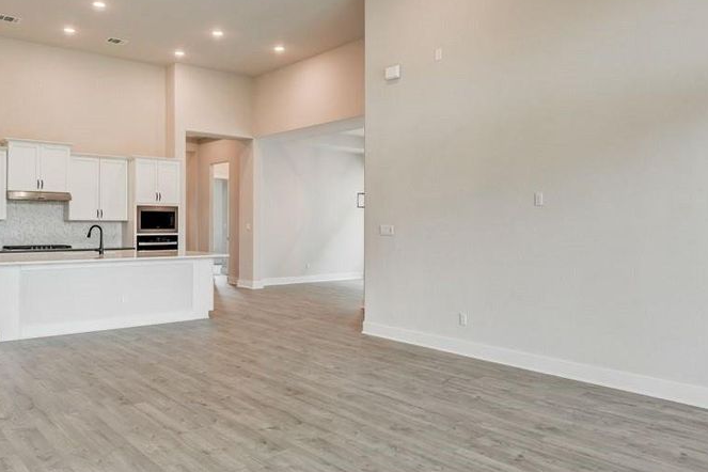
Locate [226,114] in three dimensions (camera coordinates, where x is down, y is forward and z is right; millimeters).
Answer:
(-2152, 9770, -2261)

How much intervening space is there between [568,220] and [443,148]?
1.39 metres

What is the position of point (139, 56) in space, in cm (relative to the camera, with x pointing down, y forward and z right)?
(-290, 874, -346)

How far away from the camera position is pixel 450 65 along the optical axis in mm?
5428

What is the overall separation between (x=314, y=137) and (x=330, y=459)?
25.9ft

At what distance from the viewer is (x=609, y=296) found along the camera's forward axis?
4414 mm

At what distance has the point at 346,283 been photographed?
1131cm

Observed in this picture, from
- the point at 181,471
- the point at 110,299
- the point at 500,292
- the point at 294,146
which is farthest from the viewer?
the point at 294,146

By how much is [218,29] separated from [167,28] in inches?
27.7

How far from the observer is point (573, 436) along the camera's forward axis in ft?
11.2

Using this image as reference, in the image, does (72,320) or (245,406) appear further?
(72,320)

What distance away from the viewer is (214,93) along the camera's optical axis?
9.61 m

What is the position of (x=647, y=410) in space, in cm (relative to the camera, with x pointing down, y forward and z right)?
(115, 393, 192)

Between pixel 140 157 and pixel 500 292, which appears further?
pixel 140 157

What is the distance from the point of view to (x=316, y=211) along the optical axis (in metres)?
11.5

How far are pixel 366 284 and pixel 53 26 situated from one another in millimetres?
5538

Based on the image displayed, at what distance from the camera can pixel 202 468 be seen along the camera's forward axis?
2795 millimetres

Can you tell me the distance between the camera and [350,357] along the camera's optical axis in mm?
5165

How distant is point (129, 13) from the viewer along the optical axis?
6.96 metres

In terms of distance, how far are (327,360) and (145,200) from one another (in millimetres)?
4955

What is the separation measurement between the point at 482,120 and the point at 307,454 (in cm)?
340

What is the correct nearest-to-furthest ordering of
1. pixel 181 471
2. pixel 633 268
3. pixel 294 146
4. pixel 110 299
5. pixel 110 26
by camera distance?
pixel 181 471 < pixel 633 268 < pixel 110 299 < pixel 110 26 < pixel 294 146

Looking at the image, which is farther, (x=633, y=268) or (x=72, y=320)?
(x=72, y=320)
